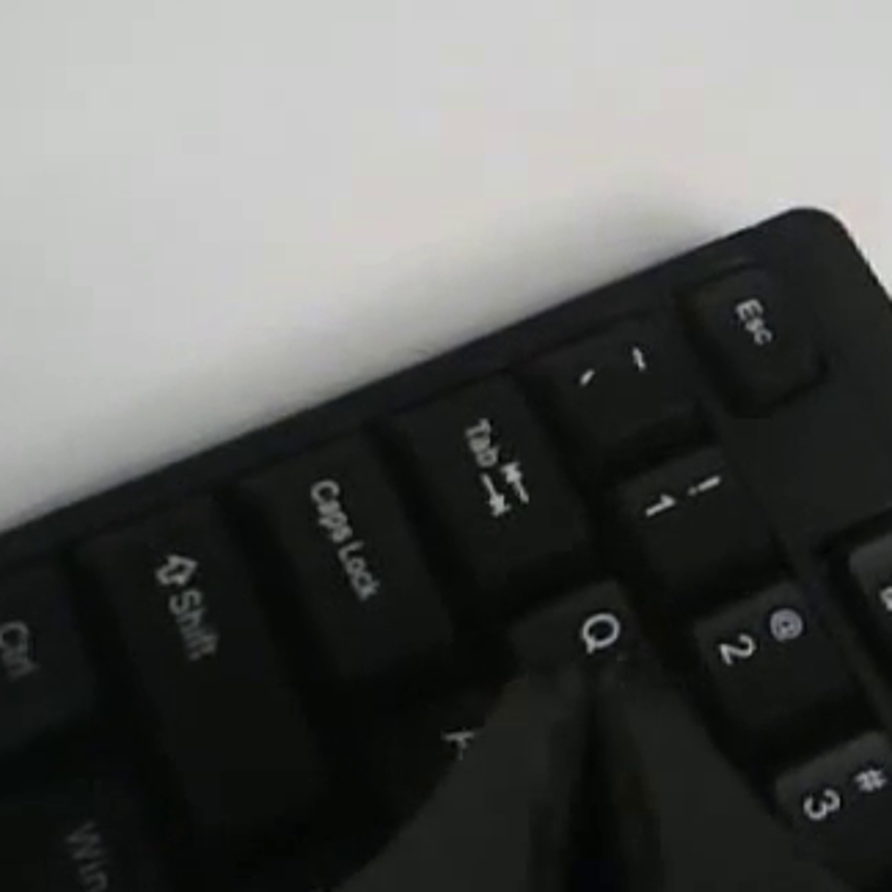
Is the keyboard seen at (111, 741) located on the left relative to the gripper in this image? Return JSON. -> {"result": true}
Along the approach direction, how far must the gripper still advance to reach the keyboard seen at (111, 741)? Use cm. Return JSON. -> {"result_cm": 2.8}
